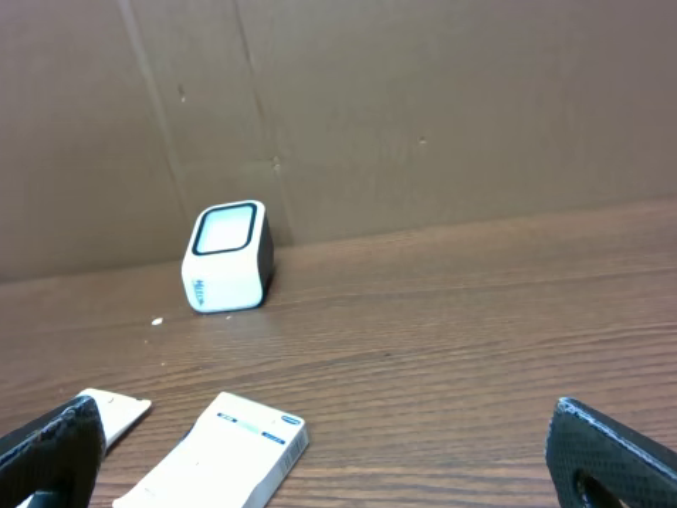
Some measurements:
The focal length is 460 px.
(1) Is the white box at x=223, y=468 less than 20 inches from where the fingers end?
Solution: Yes.
